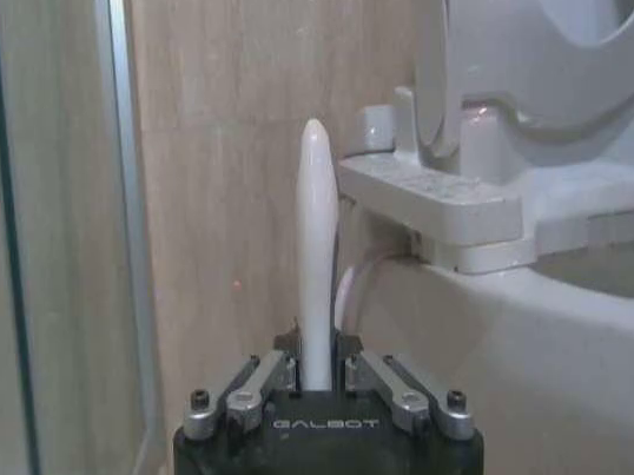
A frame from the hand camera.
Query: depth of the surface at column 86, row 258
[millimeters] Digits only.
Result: 489
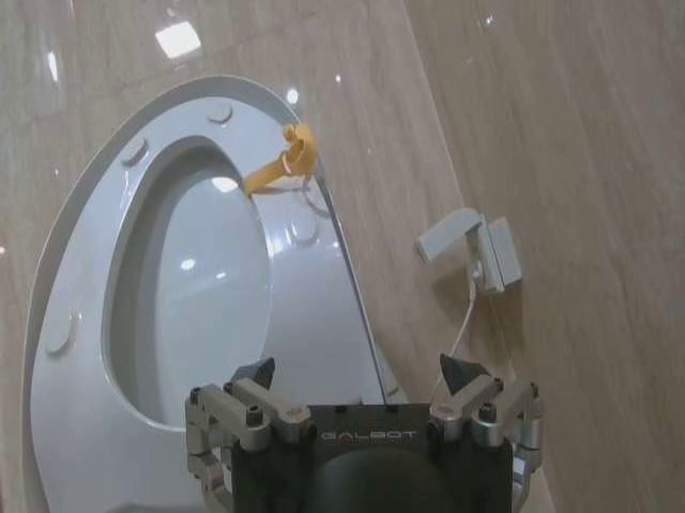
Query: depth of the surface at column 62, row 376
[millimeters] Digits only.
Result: 371
